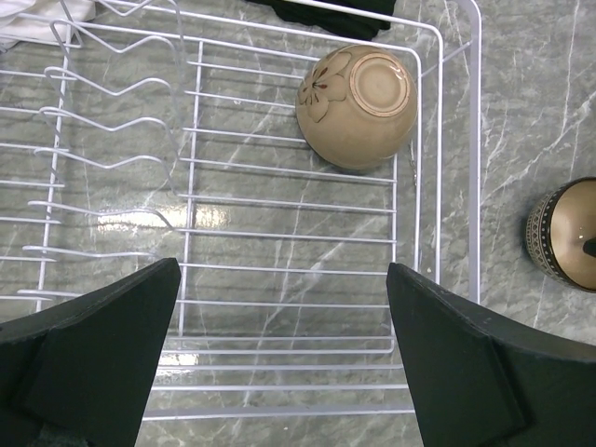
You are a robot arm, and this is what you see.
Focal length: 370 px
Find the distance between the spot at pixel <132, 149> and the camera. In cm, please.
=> 32.9 cm.
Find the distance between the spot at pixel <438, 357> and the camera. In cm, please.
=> 9.7 cm.
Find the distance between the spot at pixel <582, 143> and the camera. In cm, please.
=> 42.4 cm.
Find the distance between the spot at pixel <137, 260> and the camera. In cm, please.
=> 32.4 cm.
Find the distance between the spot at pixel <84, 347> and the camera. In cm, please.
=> 8.5 cm.
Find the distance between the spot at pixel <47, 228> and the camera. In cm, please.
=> 31.0 cm.
